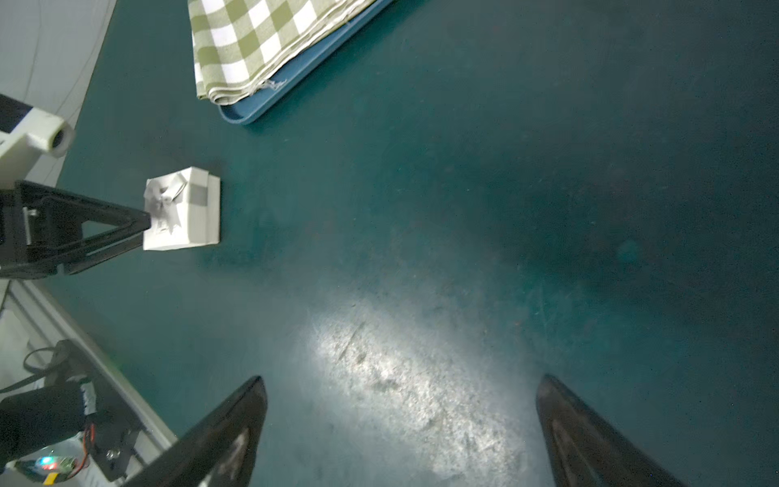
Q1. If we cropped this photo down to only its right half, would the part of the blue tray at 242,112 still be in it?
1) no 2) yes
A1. 1)

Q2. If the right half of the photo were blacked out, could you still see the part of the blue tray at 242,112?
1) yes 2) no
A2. 1)

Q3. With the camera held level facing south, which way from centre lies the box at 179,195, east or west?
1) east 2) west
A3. 1)

